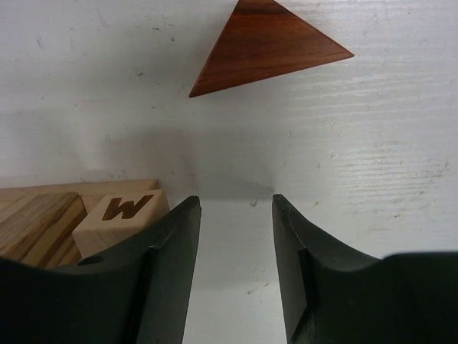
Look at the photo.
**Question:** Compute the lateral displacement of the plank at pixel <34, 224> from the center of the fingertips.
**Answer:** About 7.7 cm left, I think.

